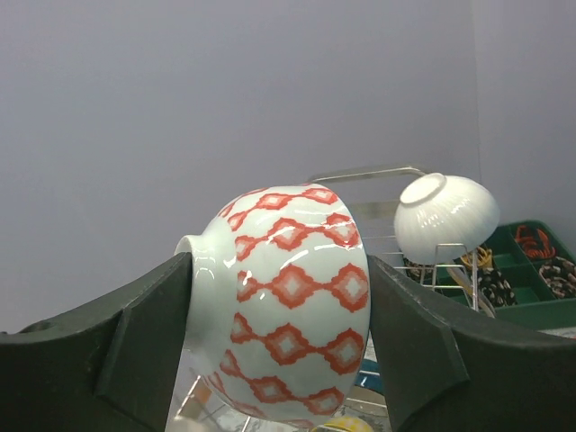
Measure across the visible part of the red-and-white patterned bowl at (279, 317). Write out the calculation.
True size: about 6.9 cm
Edges: (188, 318), (369, 298)
Size in pixels = sqrt((369 - 188)^2 + (318 - 298)^2) = 182 px
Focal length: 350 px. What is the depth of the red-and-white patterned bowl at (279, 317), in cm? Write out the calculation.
Depth = focal length * true size / size in pixels = 350 * 6.9 / 182 = 13.3 cm
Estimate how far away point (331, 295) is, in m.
0.125
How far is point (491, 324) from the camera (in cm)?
7.7
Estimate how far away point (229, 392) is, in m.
0.138
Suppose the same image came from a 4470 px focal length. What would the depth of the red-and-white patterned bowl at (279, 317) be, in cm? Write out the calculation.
Depth = focal length * true size / size in pixels = 4470 * 6.9 / 182 = 169.5 cm
